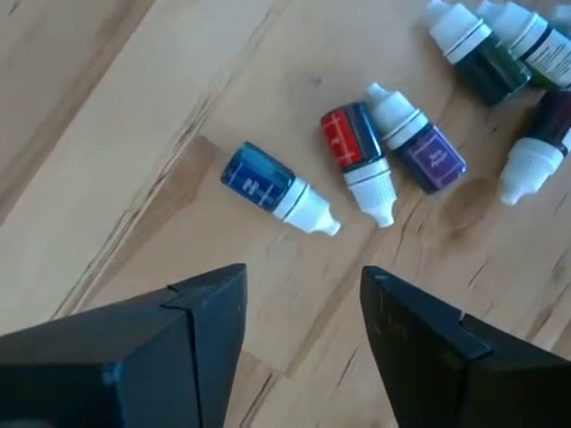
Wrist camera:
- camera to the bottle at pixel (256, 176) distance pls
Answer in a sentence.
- The depth is 14.6 cm.
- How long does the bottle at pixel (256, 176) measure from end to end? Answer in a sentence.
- My estimate is 4.8 cm.
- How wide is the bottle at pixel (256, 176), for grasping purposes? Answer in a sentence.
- It's about 1.6 cm across.
